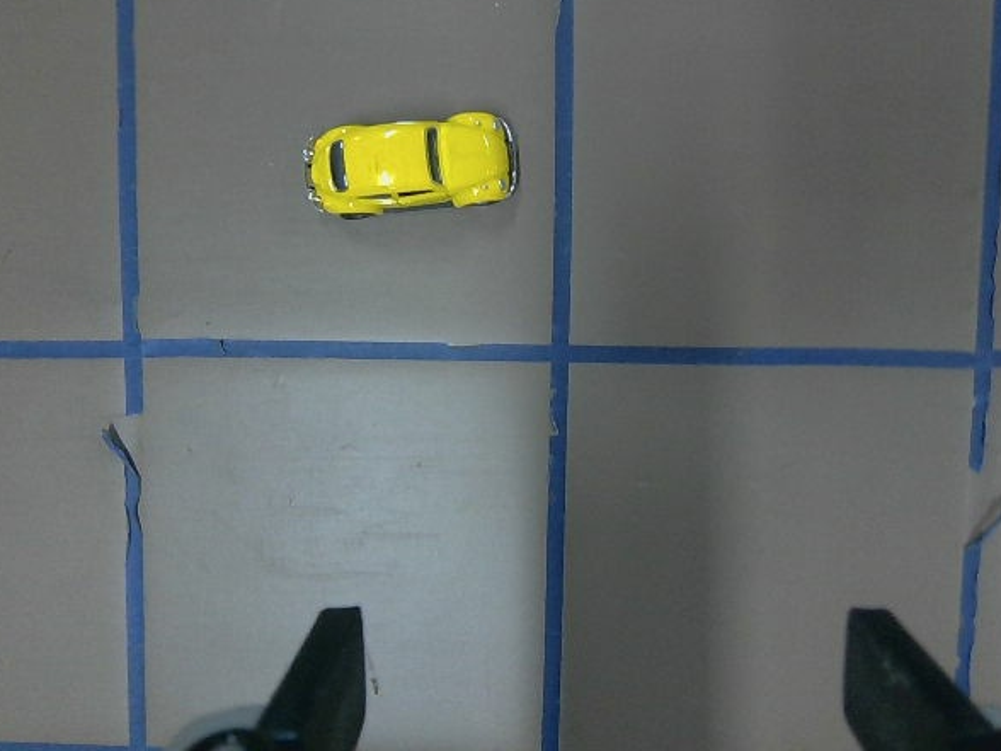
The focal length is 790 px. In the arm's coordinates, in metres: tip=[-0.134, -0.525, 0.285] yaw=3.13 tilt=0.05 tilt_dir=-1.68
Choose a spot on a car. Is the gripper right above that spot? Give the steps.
Car: at (411, 166)
Where the gripper would land: (557, 420)
Gap right in the image ≈ -0.075 m
Gap up in the image ≈ 0.137 m
Image right, in the arm's axes = (cos(yaw), sin(yaw)) = (cos(3.13), sin(3.13)) = (-1.000, 0.012)
Image up, in the arm's axes = (-sin(yaw), cos(yaw)) = (-0.012, -1.000)
Move = gap right × image right + gap up × image up = -0.075 × (-1.000, 0.012) + 0.137 × (-0.012, -1.000) = (0.073, -0.138) m
New position = tip + move = (-0.134, -0.525) + (0.073, -0.138) = (-0.061, -0.663) m
Distance to move = √(0.073² + (-0.138)²) = 0.156 m
Lined up (within 0.02 m)? 0.156 ≥ 0.02, so no
